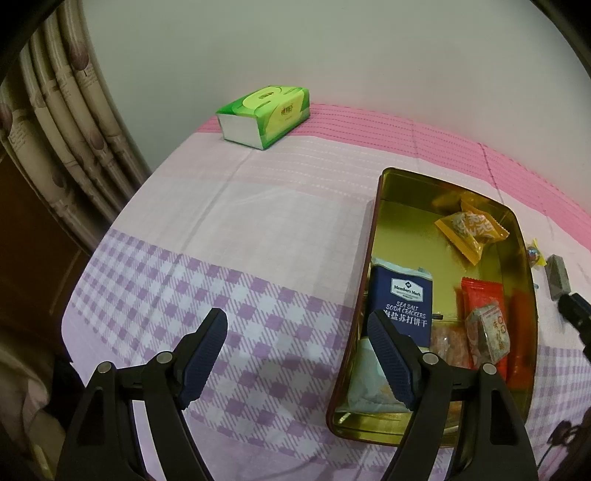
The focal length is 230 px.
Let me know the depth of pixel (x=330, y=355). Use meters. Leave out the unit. 0.165
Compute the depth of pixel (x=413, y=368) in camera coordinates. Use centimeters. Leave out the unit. 6.6
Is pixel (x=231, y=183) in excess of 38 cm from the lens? no
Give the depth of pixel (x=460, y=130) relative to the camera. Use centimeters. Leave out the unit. 31.9
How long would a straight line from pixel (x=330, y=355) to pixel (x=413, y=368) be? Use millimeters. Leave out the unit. 109
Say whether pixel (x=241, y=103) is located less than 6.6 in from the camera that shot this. no
